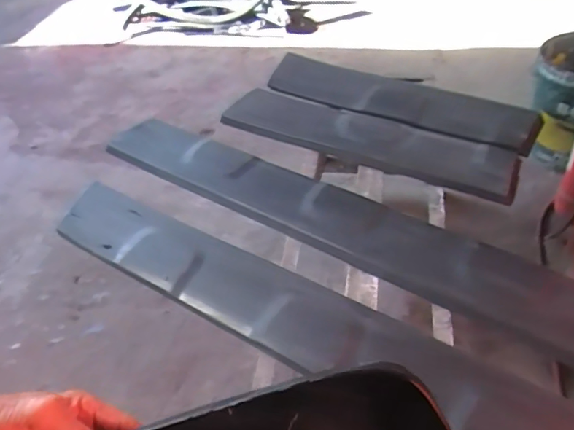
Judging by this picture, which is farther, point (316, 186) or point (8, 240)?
point (8, 240)

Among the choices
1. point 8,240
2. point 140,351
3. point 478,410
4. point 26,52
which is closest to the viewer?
point 478,410

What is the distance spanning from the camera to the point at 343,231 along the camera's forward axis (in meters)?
0.792

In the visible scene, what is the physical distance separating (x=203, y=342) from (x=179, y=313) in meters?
0.100

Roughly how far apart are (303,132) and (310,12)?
1694mm

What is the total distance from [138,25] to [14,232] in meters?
1.386

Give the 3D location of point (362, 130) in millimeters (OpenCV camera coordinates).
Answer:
(155, -175, 1004)

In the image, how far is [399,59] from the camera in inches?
76.88

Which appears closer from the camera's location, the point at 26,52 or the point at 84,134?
the point at 84,134

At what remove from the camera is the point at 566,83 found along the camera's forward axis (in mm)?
1221

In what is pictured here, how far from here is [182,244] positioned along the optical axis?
0.790 metres

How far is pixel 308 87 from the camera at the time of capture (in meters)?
1.097

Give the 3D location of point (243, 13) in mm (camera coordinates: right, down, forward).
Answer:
(-202, -947, 2302)

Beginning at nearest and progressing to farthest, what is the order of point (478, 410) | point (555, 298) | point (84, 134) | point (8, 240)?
point (478, 410)
point (555, 298)
point (8, 240)
point (84, 134)

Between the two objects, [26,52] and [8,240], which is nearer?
[8,240]

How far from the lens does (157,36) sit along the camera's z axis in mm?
2354

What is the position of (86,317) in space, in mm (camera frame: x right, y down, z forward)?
(-479, 245, 1172)

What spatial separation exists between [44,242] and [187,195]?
0.398 metres

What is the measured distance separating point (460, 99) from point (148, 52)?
1415 millimetres

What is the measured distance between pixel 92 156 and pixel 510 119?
1280 mm

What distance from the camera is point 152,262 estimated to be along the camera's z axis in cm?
78.7

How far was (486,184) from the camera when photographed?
0.833 m

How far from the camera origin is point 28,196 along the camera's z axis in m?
1.488
